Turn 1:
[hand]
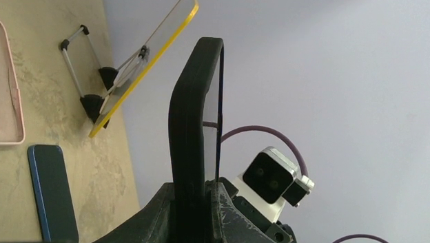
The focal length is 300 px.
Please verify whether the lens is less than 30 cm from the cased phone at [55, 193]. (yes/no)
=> no
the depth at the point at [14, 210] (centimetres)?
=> 31.6 cm
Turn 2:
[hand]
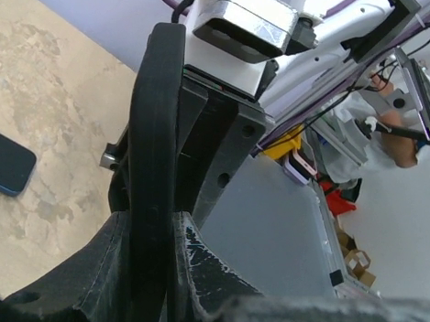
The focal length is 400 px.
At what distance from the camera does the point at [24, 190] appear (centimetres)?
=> 43.5 cm
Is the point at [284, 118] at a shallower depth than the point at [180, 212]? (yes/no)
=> no
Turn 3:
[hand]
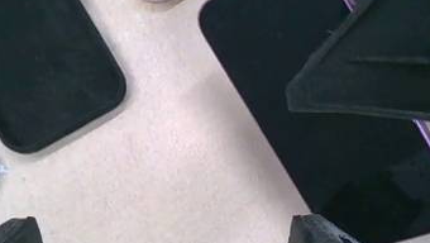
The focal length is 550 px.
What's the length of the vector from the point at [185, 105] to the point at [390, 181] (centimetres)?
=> 11.9 cm
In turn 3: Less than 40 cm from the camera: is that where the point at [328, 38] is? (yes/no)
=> yes
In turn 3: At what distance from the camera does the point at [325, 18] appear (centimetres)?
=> 24.4 cm
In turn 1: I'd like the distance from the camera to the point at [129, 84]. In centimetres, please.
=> 47.0 cm
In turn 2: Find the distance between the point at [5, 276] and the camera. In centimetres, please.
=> 36.6 cm
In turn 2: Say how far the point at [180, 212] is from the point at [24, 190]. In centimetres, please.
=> 36.4 cm
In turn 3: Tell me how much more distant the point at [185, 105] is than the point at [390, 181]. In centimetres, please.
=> 5.6 cm
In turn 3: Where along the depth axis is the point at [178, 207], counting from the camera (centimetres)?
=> 30.0 cm
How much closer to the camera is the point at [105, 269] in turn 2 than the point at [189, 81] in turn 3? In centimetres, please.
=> 22.9 cm
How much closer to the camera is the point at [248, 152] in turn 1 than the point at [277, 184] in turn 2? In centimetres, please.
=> 14.4 cm
